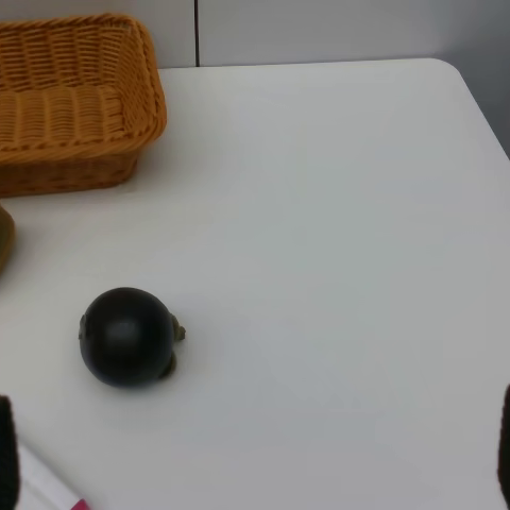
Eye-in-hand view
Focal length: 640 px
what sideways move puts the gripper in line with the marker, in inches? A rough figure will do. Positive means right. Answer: -5
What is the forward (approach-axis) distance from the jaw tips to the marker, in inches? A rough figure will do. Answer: 8
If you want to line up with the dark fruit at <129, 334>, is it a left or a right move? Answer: left
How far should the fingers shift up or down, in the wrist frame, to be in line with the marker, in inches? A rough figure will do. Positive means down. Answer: 7
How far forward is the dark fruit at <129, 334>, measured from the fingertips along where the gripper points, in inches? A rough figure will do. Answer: 10
